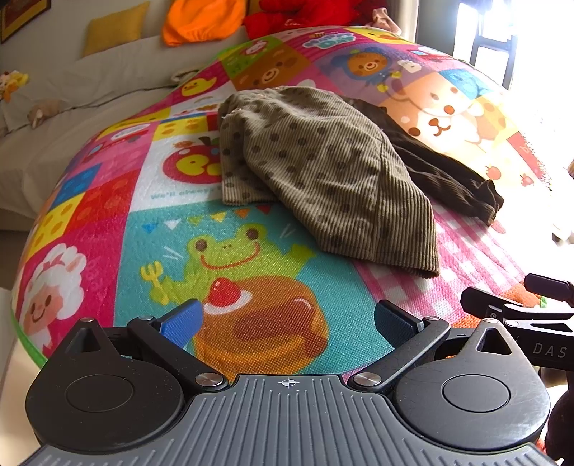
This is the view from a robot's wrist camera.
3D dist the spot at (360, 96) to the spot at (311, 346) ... 48.1 cm
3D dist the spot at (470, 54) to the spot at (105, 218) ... 368.3 cm
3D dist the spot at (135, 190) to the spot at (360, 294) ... 26.6 cm
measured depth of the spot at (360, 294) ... 19.2 cm
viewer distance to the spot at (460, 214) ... 27.4 cm
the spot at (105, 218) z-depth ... 24.1 cm
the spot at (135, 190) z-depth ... 27.5 cm
